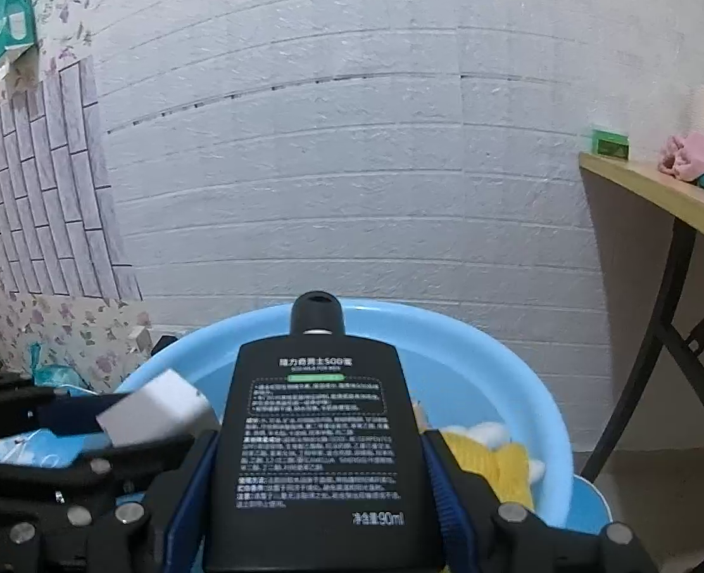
[request] the depth at the black bottle at (x=318, y=445) (cm)? Roughly is fine.
[reply] 10 centimeters
[request] What is the range offset of the point at (x=326, y=206) behind the point at (x=58, y=516) (cm)? Roughly is fine.
[reply] 59 centimeters
[request] Check which of the point at (x=468, y=494) and the point at (x=558, y=161) is farther from the camera.
[reply] the point at (x=558, y=161)
